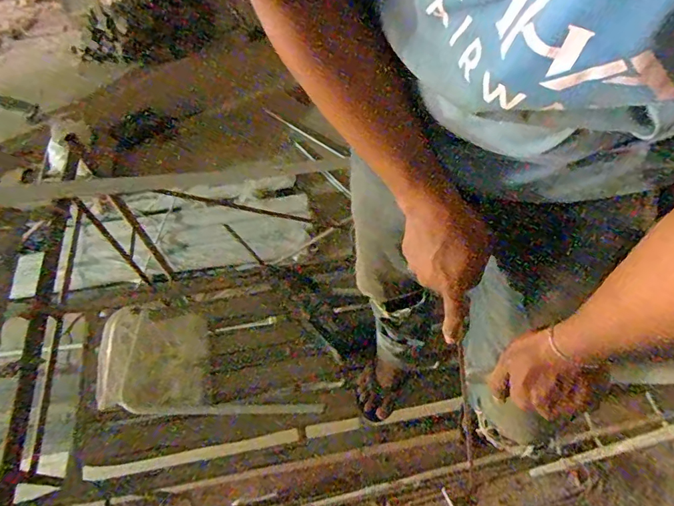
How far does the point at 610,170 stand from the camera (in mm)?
384

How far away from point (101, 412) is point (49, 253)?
1.874 ft

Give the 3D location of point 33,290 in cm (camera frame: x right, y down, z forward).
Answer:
(-88.0, 10.7, 128.9)

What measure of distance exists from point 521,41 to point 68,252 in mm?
1533

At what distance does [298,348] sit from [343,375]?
0.13 m

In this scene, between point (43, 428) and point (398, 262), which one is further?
point (43, 428)

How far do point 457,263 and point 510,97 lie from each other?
0.644ft

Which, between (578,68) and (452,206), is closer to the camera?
(578,68)

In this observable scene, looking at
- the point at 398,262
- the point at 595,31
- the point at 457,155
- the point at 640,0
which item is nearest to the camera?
the point at 640,0

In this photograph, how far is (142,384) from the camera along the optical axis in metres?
1.05

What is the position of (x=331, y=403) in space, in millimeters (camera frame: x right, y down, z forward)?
(-14, 366, 1082)

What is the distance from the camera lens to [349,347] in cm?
113.3

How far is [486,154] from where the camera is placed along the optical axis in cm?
38.2

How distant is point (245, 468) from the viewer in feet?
3.37

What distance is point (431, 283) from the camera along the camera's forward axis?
17.02 inches

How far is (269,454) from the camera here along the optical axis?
1036 mm

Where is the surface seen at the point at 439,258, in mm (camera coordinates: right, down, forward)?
(96, 5, 419)

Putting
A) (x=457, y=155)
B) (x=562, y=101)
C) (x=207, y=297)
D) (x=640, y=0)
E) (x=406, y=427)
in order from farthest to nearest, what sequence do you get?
(x=207, y=297)
(x=406, y=427)
(x=457, y=155)
(x=562, y=101)
(x=640, y=0)

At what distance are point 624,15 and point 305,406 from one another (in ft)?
3.40

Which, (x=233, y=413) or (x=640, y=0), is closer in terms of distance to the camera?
(x=640, y=0)

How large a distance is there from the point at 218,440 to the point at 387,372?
16.66 inches

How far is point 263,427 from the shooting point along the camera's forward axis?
1.05m

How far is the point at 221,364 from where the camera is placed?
1.11 m
